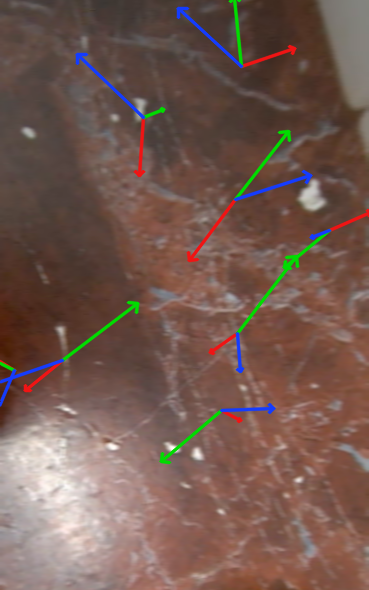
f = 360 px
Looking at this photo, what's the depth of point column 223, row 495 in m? 0.086 m.
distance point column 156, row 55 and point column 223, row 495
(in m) 0.105 m.
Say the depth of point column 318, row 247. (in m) 0.092 m.
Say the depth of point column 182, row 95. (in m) 0.097 m.
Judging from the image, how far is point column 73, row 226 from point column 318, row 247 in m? 0.054 m.
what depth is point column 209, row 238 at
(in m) 0.093 m.
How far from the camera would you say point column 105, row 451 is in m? 0.088 m.
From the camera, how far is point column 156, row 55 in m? 0.098 m.
